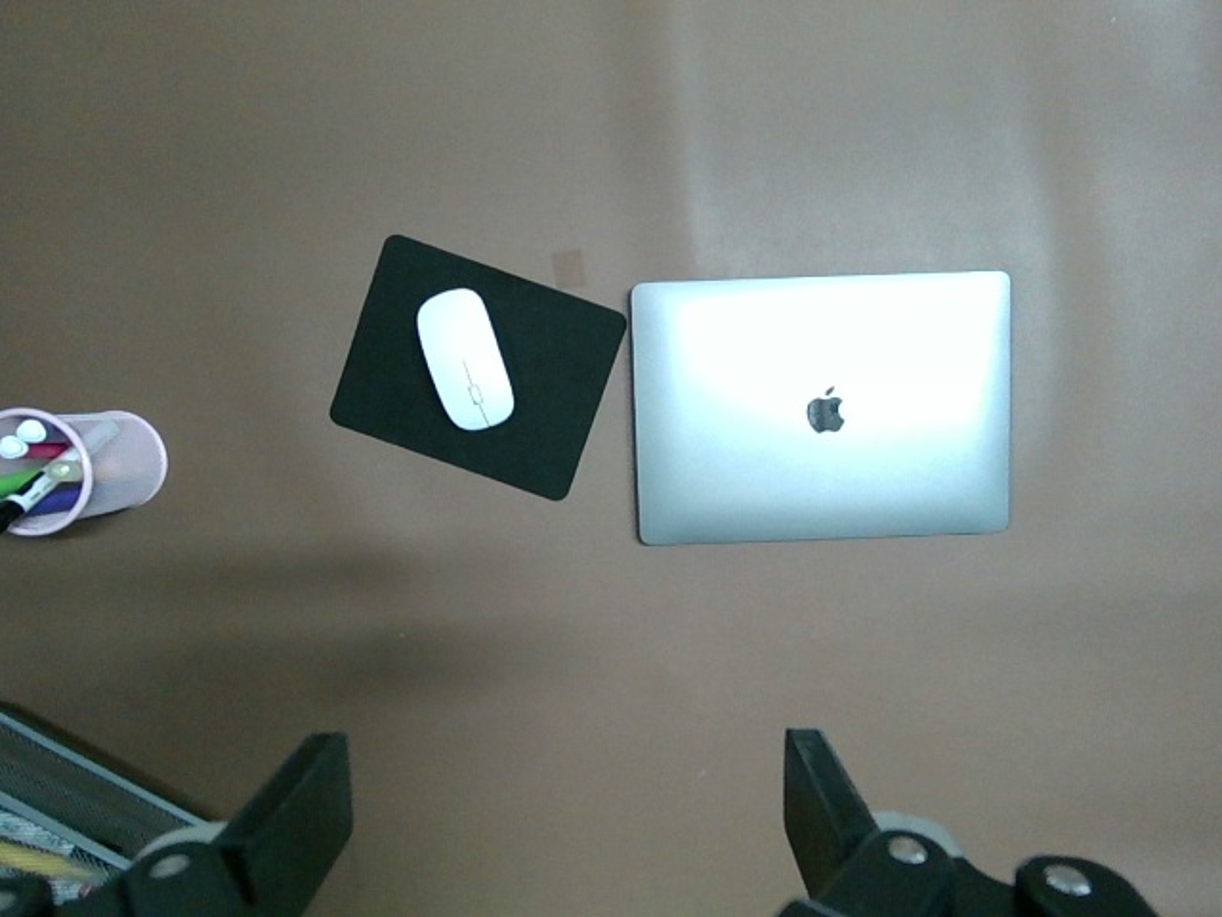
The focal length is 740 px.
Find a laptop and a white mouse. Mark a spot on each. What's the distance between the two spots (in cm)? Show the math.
Laptop: at (812, 405), depth ≈ 59.5 cm
White mouse: at (464, 362), depth ≈ 58.3 cm
Offset in the image plane ≈ 27.9 cm
Depth offset = 59.5 − 58.3 = 1.2 cm
Total distance = √(offset in the image plane² + depth offset²) = √(27.9² + 1.2²) = 27.9 cm
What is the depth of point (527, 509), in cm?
61.4
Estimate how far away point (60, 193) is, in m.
0.60
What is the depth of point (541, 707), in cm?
62.8
